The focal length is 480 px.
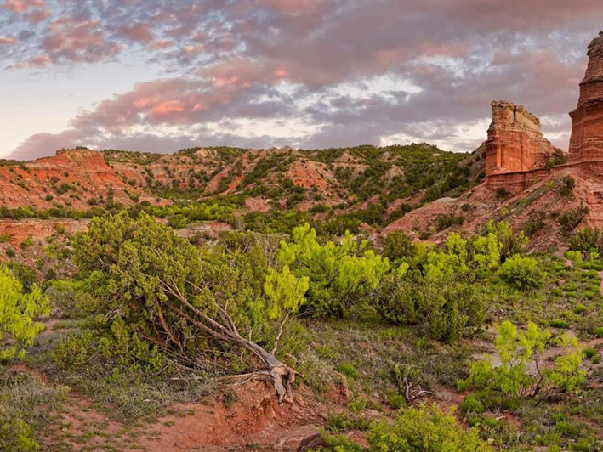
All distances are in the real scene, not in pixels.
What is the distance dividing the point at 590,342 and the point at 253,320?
13306mm

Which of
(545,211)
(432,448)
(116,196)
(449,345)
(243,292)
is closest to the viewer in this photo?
(432,448)

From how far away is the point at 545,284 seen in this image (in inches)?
1088

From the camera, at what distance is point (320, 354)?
15.6 meters

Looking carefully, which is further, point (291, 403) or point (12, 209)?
point (12, 209)

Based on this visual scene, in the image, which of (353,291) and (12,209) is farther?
(12,209)

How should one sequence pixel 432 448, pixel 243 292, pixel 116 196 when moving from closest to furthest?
pixel 432 448, pixel 243 292, pixel 116 196

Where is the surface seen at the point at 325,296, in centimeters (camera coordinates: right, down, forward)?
(98, 287, 1974)

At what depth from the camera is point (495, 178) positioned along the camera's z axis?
48598mm

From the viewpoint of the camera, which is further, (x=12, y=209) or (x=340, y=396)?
(x=12, y=209)

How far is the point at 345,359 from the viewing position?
15.7 metres

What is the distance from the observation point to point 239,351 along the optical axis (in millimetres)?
13160

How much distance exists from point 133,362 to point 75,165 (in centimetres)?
6385

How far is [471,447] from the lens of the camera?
759 centimetres

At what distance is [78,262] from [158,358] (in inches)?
129

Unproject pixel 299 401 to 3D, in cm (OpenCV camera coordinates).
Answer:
(-4, 433, 1193)

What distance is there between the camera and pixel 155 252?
514 inches

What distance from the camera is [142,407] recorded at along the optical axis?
10336 millimetres

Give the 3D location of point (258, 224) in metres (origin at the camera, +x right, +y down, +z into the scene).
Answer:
(-4.38, -0.13, 50.13)

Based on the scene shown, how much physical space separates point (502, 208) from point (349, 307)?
28.6m

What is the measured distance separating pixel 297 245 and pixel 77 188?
5182cm

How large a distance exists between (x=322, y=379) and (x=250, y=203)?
5584 centimetres

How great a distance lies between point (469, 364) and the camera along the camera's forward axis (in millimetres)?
16021
